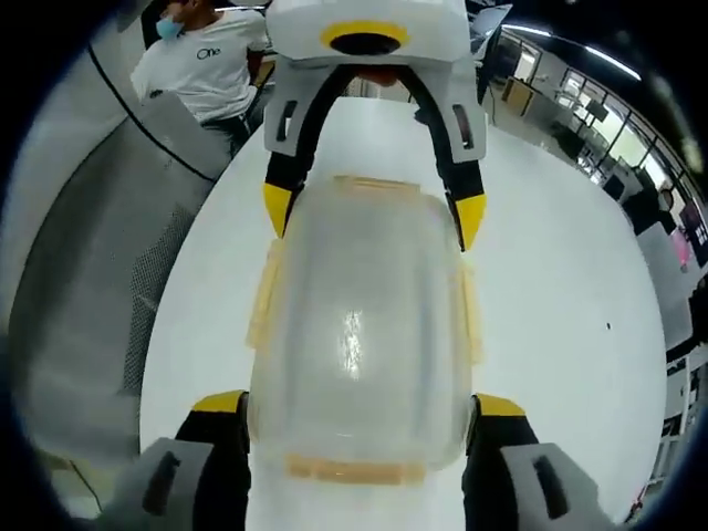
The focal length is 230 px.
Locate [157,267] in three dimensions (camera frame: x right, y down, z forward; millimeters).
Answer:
(-242, -19, 209)

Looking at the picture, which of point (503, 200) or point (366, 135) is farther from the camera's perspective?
point (366, 135)

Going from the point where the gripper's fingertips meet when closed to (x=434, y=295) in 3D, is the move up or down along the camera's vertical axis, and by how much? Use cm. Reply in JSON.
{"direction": "up", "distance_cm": 4.4}

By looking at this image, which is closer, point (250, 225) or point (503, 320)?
point (503, 320)

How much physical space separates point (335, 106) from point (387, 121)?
120mm

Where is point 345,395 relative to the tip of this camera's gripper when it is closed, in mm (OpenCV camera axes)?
(-18, 24, 22)

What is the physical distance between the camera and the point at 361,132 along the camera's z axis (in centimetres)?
32.1

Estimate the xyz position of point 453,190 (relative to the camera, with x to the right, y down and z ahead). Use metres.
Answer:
(0.057, -0.053, 0.119)

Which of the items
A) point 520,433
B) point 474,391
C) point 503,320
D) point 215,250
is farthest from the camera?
point 215,250

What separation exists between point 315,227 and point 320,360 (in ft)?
0.367

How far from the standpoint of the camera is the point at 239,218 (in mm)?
231

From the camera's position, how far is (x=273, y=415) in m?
0.136

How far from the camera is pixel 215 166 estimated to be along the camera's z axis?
0.911ft

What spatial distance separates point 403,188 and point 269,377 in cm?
20.5

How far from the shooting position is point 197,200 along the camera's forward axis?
0.860 feet

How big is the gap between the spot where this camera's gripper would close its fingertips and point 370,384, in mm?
31

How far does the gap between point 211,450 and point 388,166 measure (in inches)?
12.84

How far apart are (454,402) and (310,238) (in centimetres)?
17.4

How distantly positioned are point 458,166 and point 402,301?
0.359 ft

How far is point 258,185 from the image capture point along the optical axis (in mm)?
256

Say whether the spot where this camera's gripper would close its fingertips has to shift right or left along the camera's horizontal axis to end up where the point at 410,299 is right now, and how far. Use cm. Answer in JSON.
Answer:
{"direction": "right", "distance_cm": 3.3}

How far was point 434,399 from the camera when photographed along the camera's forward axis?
144mm

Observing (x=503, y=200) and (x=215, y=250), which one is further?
(x=503, y=200)

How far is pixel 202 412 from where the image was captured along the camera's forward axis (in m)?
0.092

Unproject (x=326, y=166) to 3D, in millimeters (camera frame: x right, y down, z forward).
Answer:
(-37, -150, 274)

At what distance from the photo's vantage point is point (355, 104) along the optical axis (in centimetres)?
38.4

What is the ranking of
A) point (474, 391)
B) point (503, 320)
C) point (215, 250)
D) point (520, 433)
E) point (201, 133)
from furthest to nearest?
point (201, 133)
point (215, 250)
point (503, 320)
point (474, 391)
point (520, 433)
